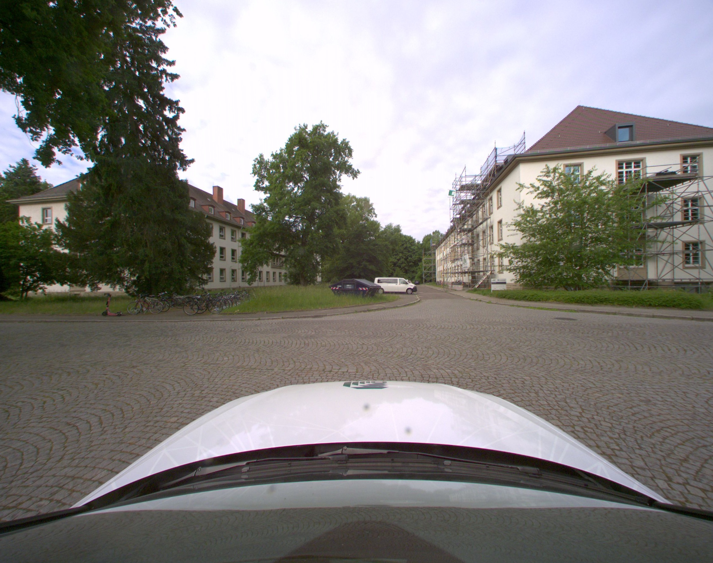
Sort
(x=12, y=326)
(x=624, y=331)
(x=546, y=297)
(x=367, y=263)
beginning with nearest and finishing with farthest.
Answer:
1. (x=624, y=331)
2. (x=12, y=326)
3. (x=546, y=297)
4. (x=367, y=263)

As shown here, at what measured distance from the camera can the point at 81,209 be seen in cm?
1951

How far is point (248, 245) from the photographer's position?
3439cm

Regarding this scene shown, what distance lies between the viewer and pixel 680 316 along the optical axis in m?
10.7

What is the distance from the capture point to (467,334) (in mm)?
7170

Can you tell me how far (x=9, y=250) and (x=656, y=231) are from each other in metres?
50.2

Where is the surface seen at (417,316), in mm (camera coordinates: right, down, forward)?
(2367, 1510, 11311)

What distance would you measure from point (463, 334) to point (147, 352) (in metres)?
7.80

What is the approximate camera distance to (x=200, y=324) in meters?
10.7

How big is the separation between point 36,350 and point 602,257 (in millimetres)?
23817

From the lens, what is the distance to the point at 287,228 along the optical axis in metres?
32.3

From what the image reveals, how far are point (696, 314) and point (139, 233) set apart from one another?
3205 cm

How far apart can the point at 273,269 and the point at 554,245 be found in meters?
54.3

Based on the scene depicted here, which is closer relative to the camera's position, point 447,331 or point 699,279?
point 447,331

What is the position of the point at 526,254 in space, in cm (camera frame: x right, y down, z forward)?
(1174, -179, 1893)

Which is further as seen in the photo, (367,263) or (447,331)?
(367,263)

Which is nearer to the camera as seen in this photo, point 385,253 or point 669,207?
point 669,207

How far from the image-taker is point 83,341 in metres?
7.55

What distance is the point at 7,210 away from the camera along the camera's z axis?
33206mm

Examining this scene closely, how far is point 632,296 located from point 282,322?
54.4 ft

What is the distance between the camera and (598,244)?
18.3m

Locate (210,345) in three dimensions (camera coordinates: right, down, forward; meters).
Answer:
(-3.81, 1.64, 6.71)

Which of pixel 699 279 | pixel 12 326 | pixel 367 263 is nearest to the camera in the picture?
pixel 12 326
